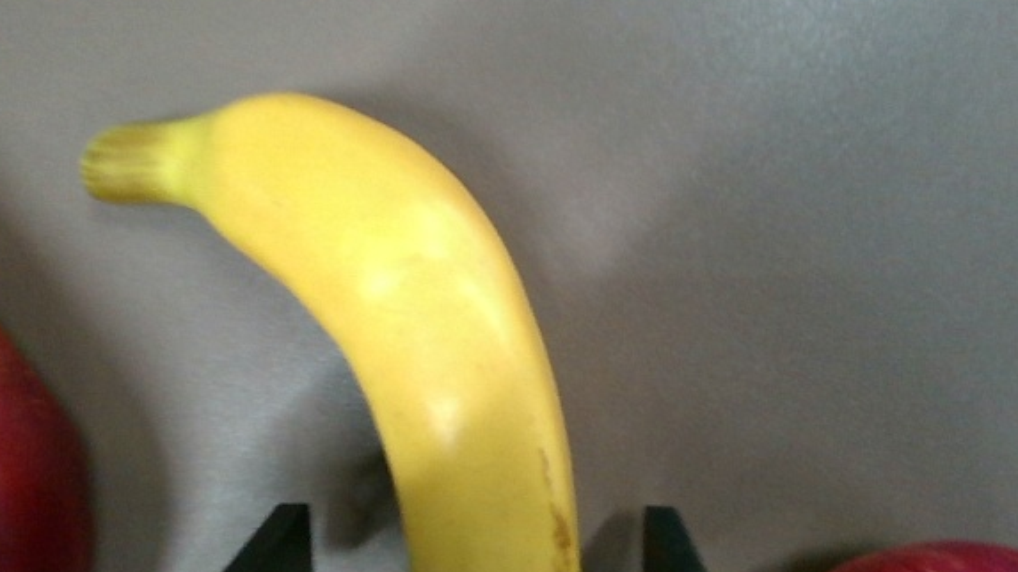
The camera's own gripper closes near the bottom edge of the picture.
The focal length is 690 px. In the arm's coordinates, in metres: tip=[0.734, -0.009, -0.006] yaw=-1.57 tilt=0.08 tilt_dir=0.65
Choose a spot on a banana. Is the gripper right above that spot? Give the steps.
Banana: at (338, 205)
Going straight down, the gripper lands at: (475, 553)
Offset right in the image ≈ -0.018 m
Offset up in the image ≈ 0.080 m
Image right, in the arm's axes = (cos(yaw), sin(yaw)) = (cos(-1.57), sin(-1.57)) = (0.001, -1.000)
Image up, in the arm's axes = (-sin(yaw), cos(yaw)) = (1.000, 0.001)
Move = offset right × image right + offset up × image up = -0.018 × (0.001, -1.000) + 0.080 × (1.000, 0.001) = (0.080, 0.018) m
Target = tip + move = (0.734, -0.009) + (0.080, 0.018) = (0.814, 0.009) m
Distance to move = √(0.080² + 0.018²) = 0.082 m
Lined up (within 0.02 m)? 0.082 ≥ 0.02, so no
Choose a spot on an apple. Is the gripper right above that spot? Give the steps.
Apple: at (18, 480)
Going straight down, the gripper lands at: (475, 553)
Offset right in the image ≈ -0.081 m
Offset up in the image ≈ 0.030 m
Image right, in the arm's axes = (cos(yaw), sin(yaw)) = (cos(-1.57), sin(-1.57)) = (0.001, -1.000)
Image up, in the arm's axes = (-sin(yaw), cos(yaw)) = (1.000, 0.001)
Move = offset right × image right + offset up × image up = -0.081 × (0.001, -1.000) + 0.030 × (1.000, 0.001) = (0.030, 0.081) m
Target = tip + move = (0.734, -0.009) + (0.030, 0.081) = (0.764, 0.072) m
Distance to move = √(0.030² + 0.081²) = 0.086 m
Lined up (within 0.02 m)? 0.086 ≥ 0.02, so no
